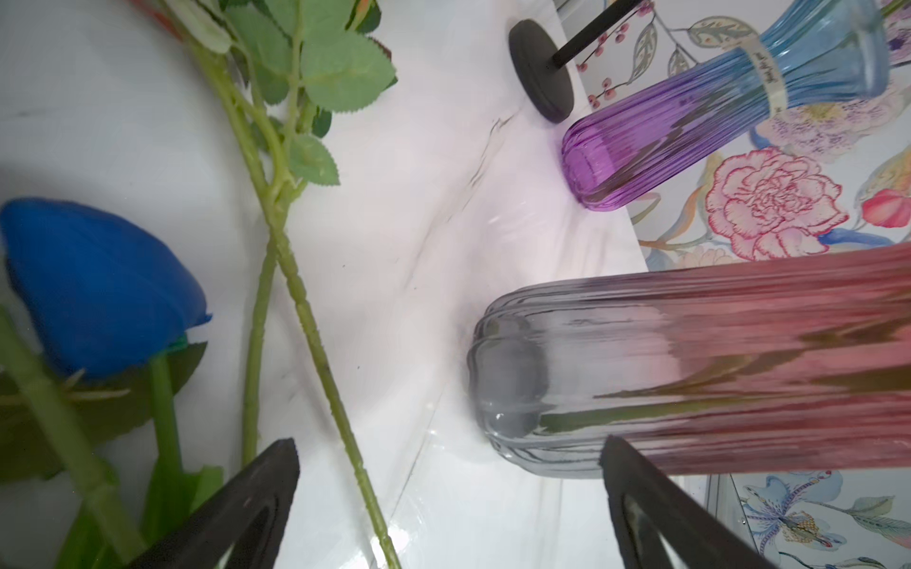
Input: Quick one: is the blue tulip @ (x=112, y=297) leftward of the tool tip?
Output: Yes.
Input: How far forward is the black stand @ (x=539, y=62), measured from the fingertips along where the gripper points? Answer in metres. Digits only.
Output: 0.345
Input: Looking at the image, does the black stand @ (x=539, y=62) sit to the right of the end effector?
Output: Yes.
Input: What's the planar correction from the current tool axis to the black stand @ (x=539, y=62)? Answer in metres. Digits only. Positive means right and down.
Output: 0.096, -0.127
